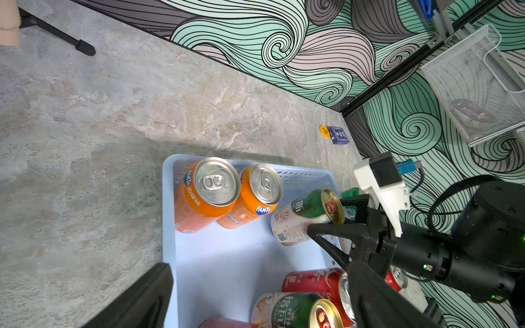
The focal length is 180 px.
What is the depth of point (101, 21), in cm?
33.3
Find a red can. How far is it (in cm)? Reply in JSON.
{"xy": [323, 281], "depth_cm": 25.1}
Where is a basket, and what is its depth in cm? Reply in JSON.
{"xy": [465, 74], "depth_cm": 52.4}
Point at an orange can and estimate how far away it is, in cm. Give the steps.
Position in the image: (208, 189)
Opposite edges: (187, 171), (217, 218)
Size in the image = √((217 - 187)² + (218 - 171)²) = 56 px
Physical size ≈ 5.7 cm
Depth = focal length × physical size / size in the image = 180 × 5.7 / 56 = 18.3 cm
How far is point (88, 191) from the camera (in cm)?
22.6
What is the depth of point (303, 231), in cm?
29.1
